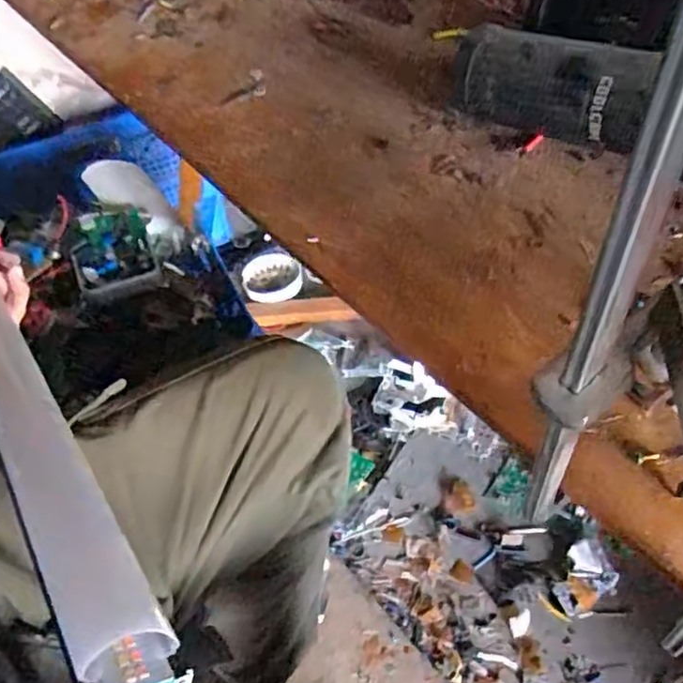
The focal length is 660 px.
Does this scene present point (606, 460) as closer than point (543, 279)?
Yes

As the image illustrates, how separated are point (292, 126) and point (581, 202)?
0.678ft

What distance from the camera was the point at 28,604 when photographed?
42.1 centimetres

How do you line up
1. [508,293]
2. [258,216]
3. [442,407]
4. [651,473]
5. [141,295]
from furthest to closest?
[442,407] → [141,295] → [258,216] → [508,293] → [651,473]

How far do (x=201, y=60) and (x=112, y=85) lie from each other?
72 millimetres

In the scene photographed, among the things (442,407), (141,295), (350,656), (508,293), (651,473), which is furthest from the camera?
(442,407)

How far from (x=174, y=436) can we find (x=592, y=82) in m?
0.371

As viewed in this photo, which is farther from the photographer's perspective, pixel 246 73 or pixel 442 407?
pixel 442 407

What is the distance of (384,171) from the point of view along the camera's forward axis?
1.425ft

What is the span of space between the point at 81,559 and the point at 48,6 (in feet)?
1.837

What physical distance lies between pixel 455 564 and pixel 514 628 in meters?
0.128

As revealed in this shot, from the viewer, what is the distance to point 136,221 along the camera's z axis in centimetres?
86.1

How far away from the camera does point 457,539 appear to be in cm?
100.6

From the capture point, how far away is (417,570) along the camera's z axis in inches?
38.38

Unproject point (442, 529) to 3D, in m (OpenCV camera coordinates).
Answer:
(0.163, 0.305, 1.021)

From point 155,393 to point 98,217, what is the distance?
414 mm

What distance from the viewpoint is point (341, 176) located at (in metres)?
0.437

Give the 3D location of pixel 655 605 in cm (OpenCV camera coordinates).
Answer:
(45.6, 38.4, 89.5)

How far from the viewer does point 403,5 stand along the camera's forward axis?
558mm

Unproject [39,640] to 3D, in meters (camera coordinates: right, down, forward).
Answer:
(-0.195, 0.194, 0.412)

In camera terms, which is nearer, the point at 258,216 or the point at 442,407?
the point at 258,216

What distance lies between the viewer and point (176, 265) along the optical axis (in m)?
0.894

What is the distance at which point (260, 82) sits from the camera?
1.697ft
